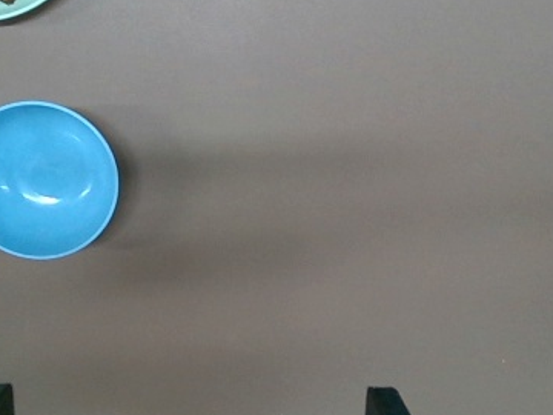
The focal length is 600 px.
What's the distance to the surface at [5, 322] from the camera position?

564 millimeters.

How far is the surface at [120, 148] from where the picture was taken?

532 millimeters.

Say how far the surface at [117, 297] is from the surface at [5, 322].

112 millimeters.

How far is the surface at [357, 9] to the surface at [278, 117]?

117 millimeters.

depth of the surface at [186, 40]

515 millimeters.

How far is the surface at [278, 117] from me, looking through this camera?

543 millimeters.

Quick check: how far is the surface at [120, 148] from the surface at [186, 40]?

114 millimeters.

Say the depth of the surface at [117, 297].

570 millimeters.

